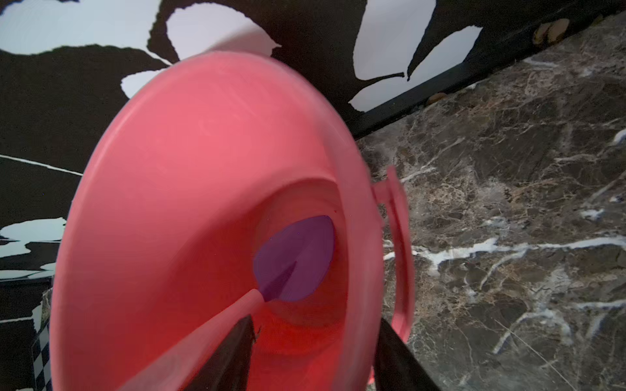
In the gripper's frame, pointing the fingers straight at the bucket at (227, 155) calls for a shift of 6.8 cm left and 4.0 cm up.
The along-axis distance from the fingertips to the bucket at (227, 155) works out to 10.9 cm.
